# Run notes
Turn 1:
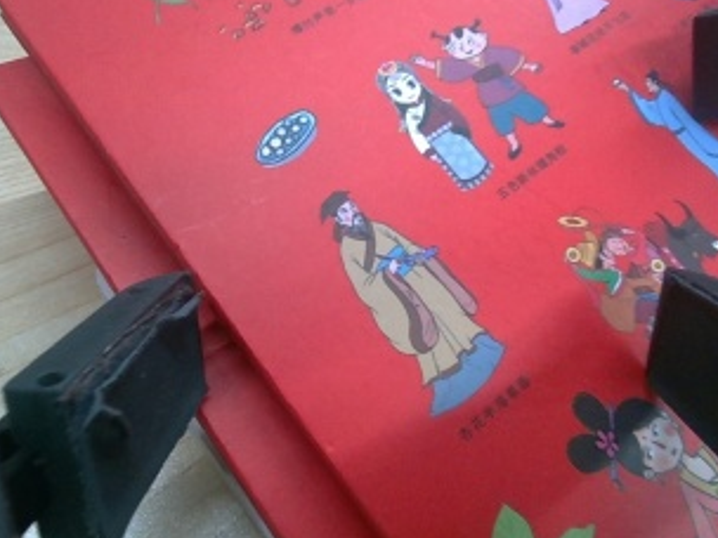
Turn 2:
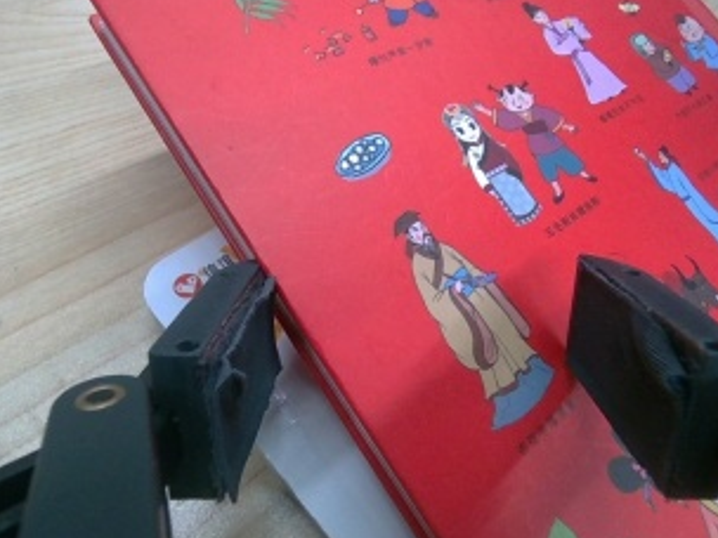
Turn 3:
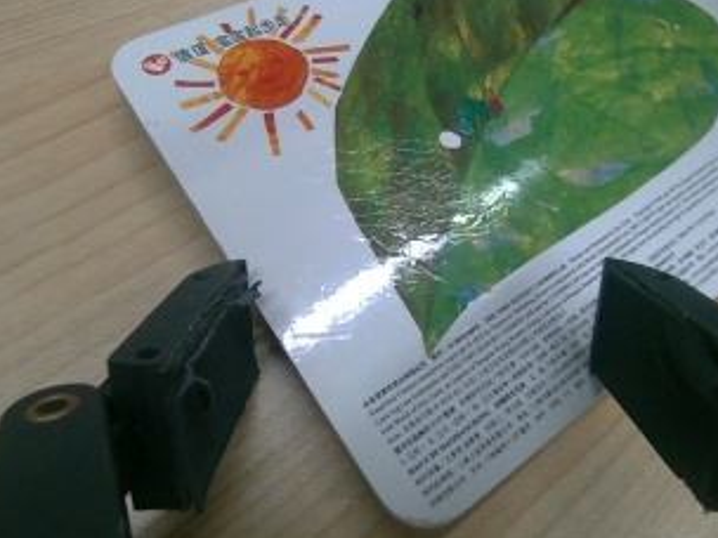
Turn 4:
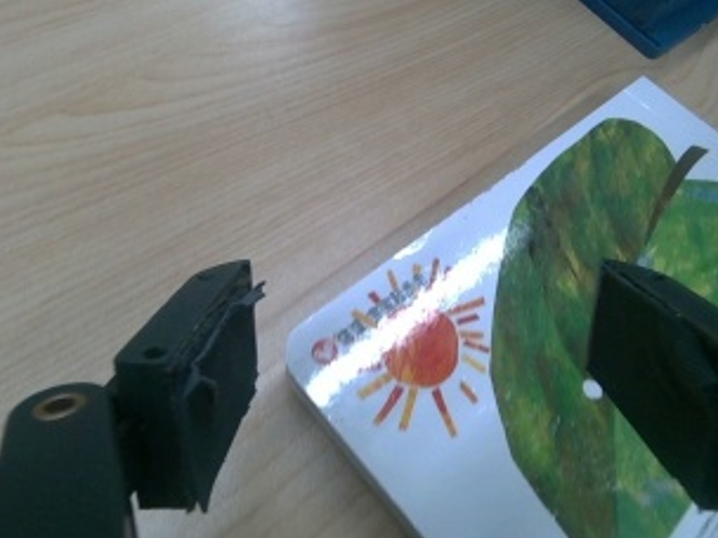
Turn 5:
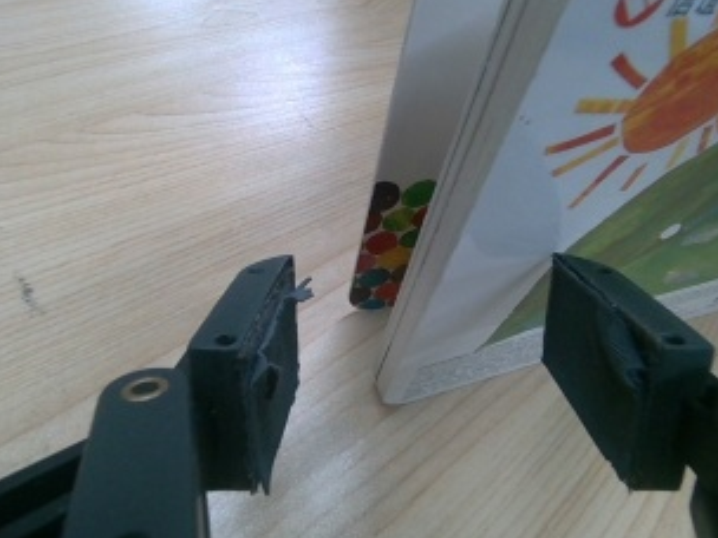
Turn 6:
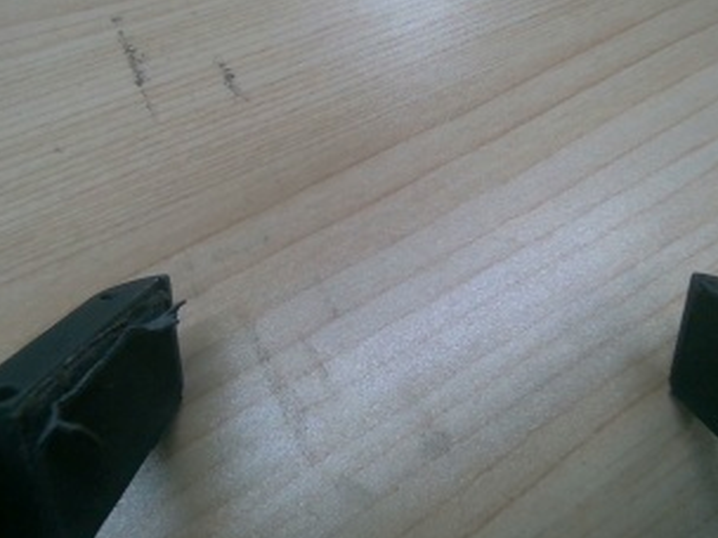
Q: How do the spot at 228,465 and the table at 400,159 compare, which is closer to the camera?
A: The spot at 228,465
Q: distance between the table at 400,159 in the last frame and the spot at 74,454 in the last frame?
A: About 9 cm
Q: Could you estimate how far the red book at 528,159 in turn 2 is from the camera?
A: About 11 cm
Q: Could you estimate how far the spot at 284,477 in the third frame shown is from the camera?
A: About 10 cm
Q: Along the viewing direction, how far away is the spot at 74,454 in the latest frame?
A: About 6 cm
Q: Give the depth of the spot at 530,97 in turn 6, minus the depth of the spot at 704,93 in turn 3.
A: -2 cm
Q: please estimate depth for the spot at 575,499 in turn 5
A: About 14 cm
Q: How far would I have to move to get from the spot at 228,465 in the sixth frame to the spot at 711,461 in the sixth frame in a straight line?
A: About 9 cm
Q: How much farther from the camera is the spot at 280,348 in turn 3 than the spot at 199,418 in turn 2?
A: 3 cm
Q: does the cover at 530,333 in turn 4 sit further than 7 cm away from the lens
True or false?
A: True
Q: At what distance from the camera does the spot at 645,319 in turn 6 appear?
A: About 10 cm
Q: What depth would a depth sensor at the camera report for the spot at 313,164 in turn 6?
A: About 12 cm
